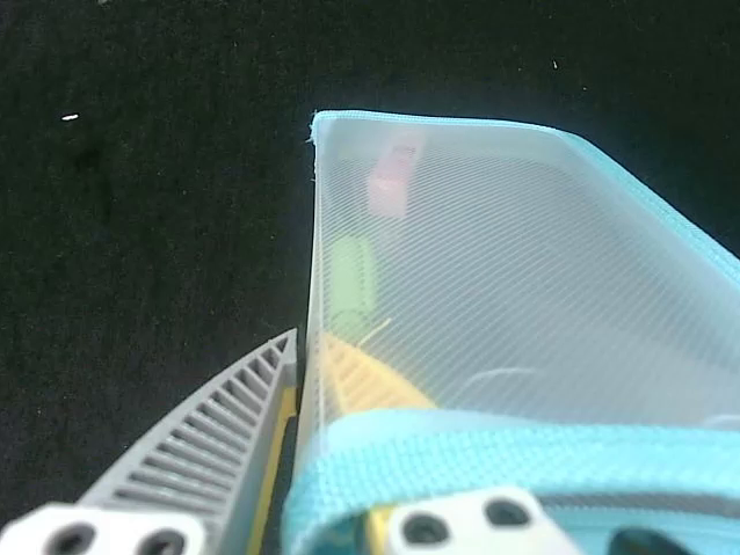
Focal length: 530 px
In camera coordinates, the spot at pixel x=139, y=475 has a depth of 3.4 inches.
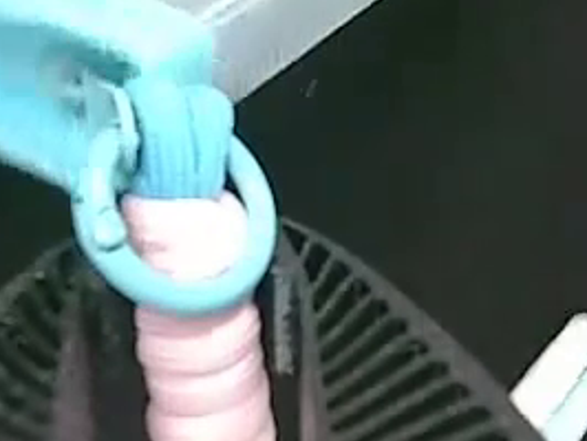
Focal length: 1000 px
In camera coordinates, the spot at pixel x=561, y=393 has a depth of 12.2 inches.
